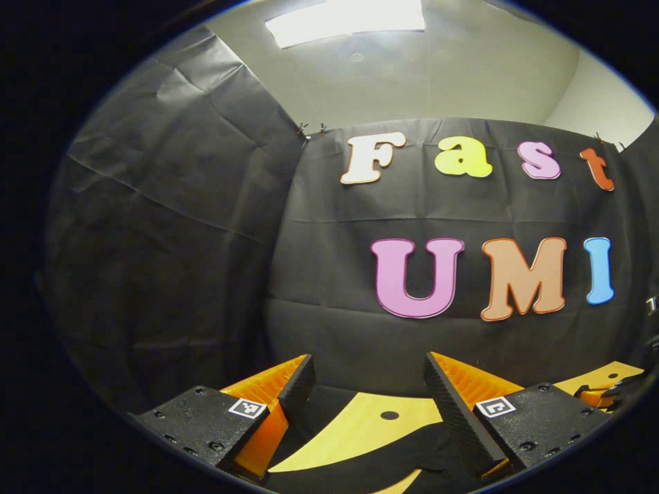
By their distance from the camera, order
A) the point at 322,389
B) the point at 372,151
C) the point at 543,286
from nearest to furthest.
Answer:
the point at 543,286
the point at 322,389
the point at 372,151

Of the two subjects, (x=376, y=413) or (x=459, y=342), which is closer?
(x=376, y=413)

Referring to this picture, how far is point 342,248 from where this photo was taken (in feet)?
2.68

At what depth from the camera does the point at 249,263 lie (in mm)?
750

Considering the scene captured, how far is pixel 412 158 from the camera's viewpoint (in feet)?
2.59

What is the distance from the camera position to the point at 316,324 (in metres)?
0.74

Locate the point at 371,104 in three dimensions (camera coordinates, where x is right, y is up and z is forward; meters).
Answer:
(0.347, 1.705, 1.811)

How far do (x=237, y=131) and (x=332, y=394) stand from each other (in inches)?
43.02

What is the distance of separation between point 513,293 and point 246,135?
1.09m

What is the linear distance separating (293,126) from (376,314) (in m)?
1.07

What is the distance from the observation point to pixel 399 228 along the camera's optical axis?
28.84 inches

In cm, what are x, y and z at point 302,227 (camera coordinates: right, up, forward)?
(-11.8, 9.1, 92.8)

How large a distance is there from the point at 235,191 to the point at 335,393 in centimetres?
85.1

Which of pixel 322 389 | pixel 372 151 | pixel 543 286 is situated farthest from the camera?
pixel 372 151

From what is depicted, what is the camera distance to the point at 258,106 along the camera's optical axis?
0.69 metres

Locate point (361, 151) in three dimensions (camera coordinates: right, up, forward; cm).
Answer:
(13.2, 50.9, 92.7)

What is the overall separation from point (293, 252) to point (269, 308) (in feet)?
0.90

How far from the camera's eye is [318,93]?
1.75 metres

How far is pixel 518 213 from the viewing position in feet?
1.72

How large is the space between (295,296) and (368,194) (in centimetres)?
53.2

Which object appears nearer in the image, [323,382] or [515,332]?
[515,332]

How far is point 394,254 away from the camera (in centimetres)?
71.3
